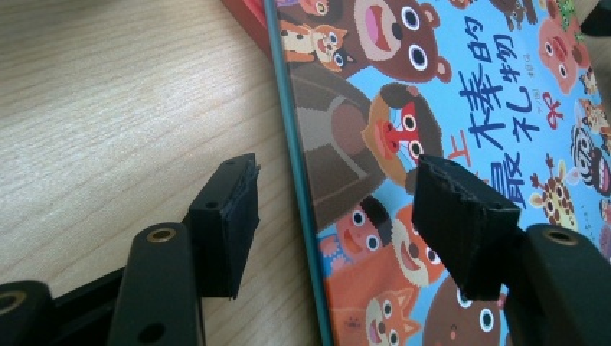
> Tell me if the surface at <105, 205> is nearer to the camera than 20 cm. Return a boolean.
True
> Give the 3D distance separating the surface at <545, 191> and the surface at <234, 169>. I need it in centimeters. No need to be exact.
17 cm.
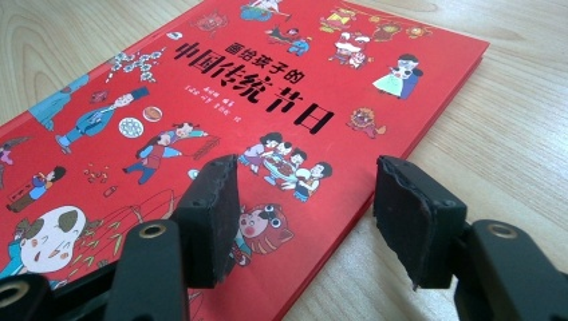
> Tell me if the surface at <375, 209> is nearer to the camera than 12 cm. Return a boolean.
True
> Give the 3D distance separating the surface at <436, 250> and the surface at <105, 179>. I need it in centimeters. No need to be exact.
13 cm.
